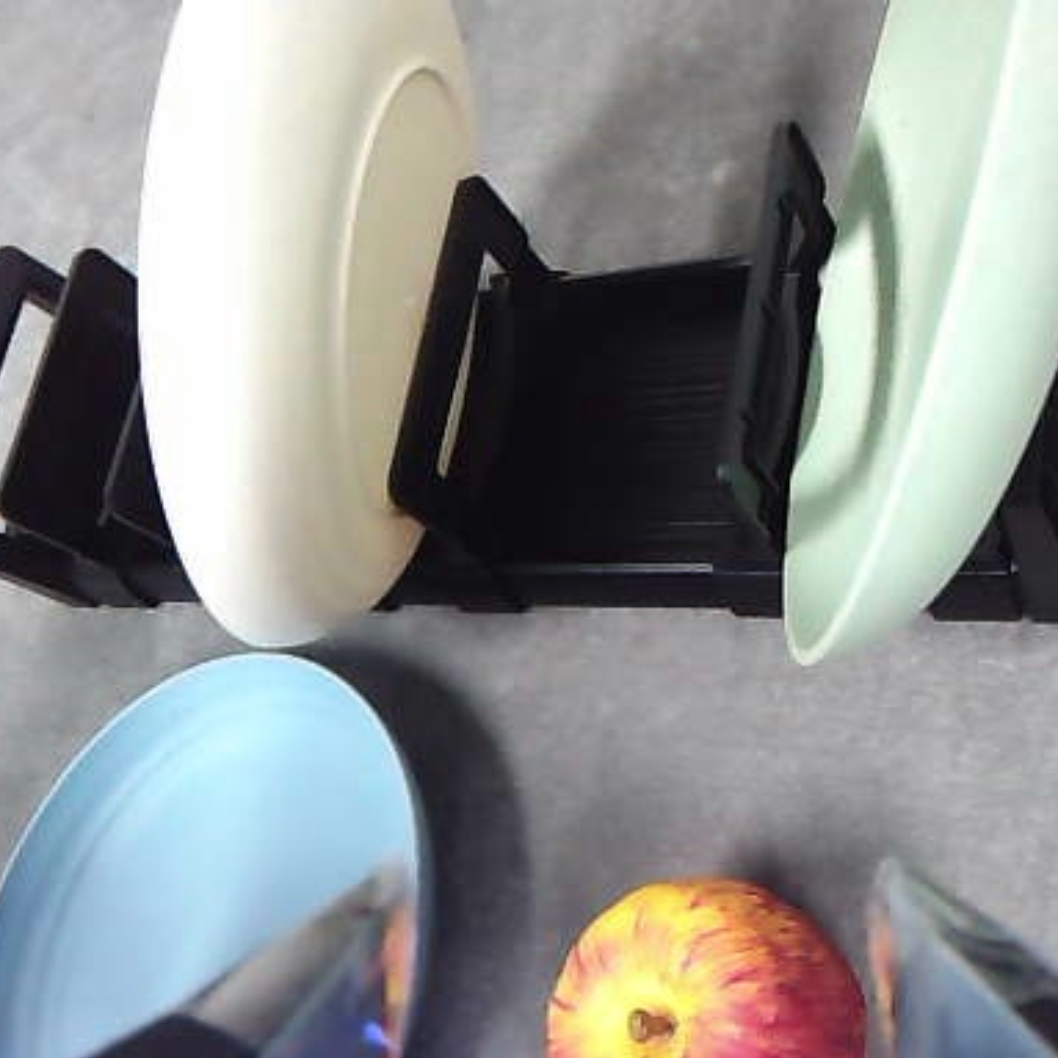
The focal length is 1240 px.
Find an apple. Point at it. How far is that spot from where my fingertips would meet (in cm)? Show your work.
Where the fingertips would meet: pixel (645, 899), depth: about 13.4 cm
Apple: pixel (705, 1037), depth: about 26.8 cm
Ahead = object depth - fingertip depth = 26.8 - 13.4 = 13.4 cm
Right of the fingertips: about 1.3 cm
Down from the fingertips: about 5.6 cm
Total distance = sqrt(ahead^2 + right^2 + down^2) = sqrt(13.4^2 + 1.3^2 + 5.6^2) = 14.6 cm
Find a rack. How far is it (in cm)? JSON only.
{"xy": [600, 446], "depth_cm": 40.8}
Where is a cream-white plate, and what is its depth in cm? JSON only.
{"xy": [296, 308], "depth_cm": 26.8}
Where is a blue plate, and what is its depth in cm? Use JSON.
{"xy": [186, 860], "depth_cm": 43.6}
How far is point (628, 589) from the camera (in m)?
0.38
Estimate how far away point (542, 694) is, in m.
0.39
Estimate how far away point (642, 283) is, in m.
0.40
